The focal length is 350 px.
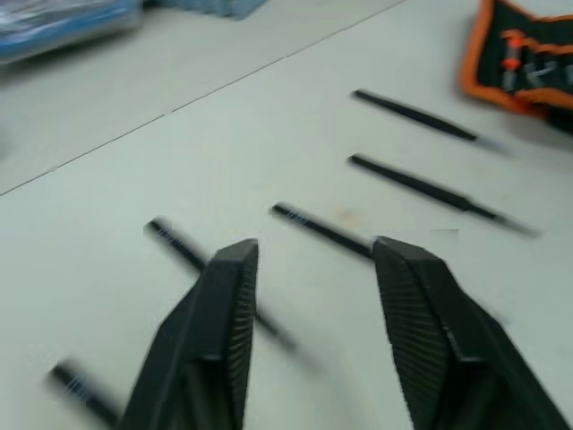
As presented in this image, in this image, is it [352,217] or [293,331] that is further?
[352,217]

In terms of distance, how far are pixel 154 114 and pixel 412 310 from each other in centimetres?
24.8

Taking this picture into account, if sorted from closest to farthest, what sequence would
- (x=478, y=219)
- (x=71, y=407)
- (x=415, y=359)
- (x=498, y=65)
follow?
(x=415, y=359) → (x=71, y=407) → (x=478, y=219) → (x=498, y=65)

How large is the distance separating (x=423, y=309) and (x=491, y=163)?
0.189 metres

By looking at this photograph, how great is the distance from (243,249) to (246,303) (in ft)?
0.061

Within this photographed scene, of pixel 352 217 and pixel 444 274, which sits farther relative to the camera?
pixel 352 217

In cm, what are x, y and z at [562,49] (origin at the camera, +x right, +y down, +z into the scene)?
(20.9, -12.3, 26.1)

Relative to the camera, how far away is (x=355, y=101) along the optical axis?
0.265m

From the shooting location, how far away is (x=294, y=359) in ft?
0.448

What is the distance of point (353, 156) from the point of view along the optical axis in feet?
0.732

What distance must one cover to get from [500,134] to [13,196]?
1.052 ft

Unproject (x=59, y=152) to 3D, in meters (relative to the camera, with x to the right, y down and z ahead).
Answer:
(-0.156, -0.042, 0.241)

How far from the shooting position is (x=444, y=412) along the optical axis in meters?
0.063

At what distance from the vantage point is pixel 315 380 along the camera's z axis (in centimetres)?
12.5

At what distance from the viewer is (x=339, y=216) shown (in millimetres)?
196

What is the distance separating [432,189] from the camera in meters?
0.201

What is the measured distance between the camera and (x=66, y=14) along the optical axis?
11.31 inches

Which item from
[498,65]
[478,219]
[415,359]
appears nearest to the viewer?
[415,359]

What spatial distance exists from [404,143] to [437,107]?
4.9 cm

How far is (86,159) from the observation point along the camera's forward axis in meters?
0.243

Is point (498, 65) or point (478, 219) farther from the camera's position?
point (498, 65)

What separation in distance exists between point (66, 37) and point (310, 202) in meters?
0.251

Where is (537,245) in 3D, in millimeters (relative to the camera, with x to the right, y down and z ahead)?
(129, 16, 177)
